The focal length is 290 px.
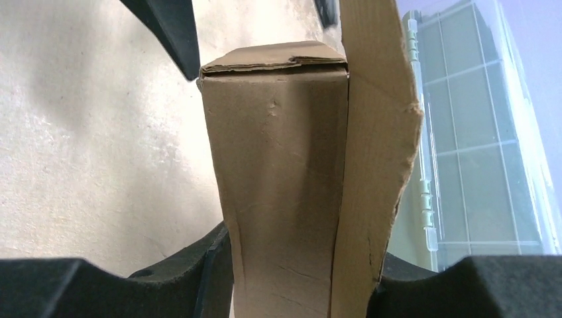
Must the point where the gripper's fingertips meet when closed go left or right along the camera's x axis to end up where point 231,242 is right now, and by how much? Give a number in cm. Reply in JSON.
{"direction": "left", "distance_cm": 2.0}

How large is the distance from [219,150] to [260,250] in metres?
0.04

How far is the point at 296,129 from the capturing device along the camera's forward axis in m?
0.09

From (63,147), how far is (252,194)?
0.17m

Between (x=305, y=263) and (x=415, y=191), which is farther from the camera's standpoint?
(x=415, y=191)

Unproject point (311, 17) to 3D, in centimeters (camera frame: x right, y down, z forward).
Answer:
(3.9, -23.1, 45.4)

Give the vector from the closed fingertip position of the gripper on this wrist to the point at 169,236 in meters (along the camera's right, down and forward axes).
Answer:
(-0.094, 0.035, 0.088)

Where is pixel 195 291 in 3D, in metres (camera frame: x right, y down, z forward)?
(-0.023, 0.032, 0.071)

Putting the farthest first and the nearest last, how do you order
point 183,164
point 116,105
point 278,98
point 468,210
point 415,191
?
1. point 415,191
2. point 468,210
3. point 183,164
4. point 116,105
5. point 278,98

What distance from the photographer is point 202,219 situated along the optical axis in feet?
0.85

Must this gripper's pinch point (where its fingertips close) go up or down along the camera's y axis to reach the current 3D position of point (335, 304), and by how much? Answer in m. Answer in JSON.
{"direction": "down", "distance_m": 0.030}

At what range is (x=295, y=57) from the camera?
90 millimetres

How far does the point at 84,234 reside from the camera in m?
0.20

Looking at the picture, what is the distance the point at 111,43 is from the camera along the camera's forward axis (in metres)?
0.23

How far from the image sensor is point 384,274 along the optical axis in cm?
7.1

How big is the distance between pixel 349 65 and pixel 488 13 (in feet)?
1.41

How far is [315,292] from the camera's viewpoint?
0.12 m

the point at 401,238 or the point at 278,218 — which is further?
the point at 401,238

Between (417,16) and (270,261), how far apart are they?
0.49 metres

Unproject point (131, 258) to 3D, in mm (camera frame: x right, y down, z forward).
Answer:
(-116, 71, 214)

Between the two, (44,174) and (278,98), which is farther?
(44,174)

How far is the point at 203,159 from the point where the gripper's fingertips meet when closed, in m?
0.15

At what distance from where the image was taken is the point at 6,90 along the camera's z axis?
0.18 m

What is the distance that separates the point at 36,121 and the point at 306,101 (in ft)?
0.66

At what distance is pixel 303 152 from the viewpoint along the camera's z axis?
0.10 metres

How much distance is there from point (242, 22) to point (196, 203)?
8.86 inches

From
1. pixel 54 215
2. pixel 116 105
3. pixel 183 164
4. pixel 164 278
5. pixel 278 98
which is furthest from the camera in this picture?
pixel 183 164
